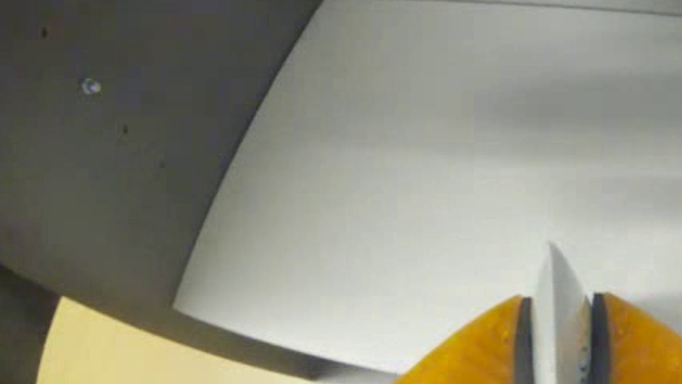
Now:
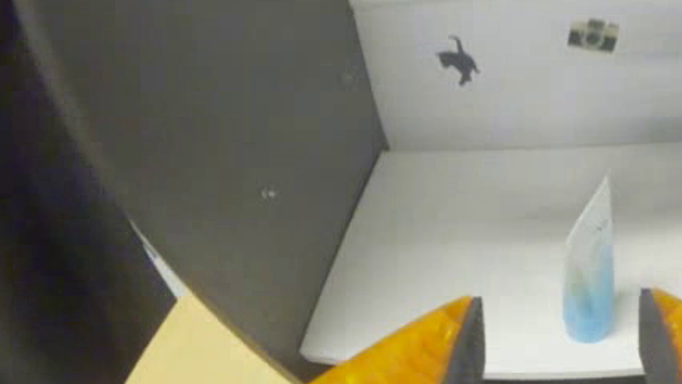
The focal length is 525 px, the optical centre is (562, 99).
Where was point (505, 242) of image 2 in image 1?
[477, 150]
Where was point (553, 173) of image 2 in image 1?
[554, 47]
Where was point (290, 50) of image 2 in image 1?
out of view
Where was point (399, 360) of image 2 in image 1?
on the gripper
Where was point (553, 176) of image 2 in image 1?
[553, 52]
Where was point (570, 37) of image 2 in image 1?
out of view
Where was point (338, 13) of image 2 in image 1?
out of view
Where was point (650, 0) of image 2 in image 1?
out of view
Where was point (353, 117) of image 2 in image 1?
out of view
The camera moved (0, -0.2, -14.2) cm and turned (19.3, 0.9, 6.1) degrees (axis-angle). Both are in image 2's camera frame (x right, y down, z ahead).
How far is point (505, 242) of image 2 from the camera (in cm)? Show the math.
Same point in image 1: (477, 150)
Lens distortion: too large to triangulate
Depth ≈ 38.1 cm
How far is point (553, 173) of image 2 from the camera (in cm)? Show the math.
Same point in image 1: (554, 47)
Lens distortion: too large to triangulate
Depth ≈ 45.8 cm
